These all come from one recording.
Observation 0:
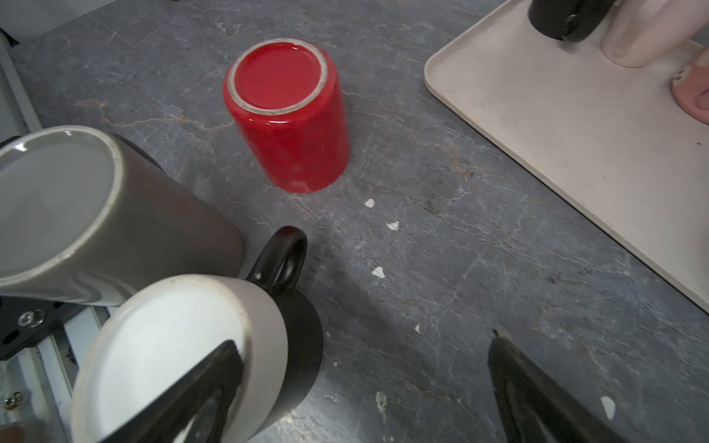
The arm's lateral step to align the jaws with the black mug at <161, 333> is 8 cm to the left.
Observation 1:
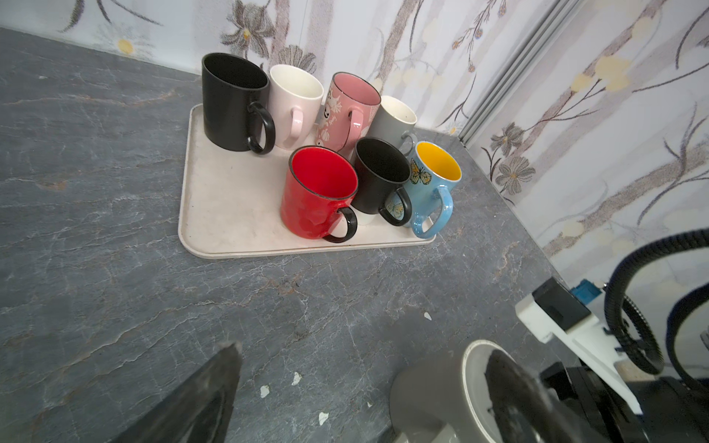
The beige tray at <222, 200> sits 30 cm from the gripper's fingertips.
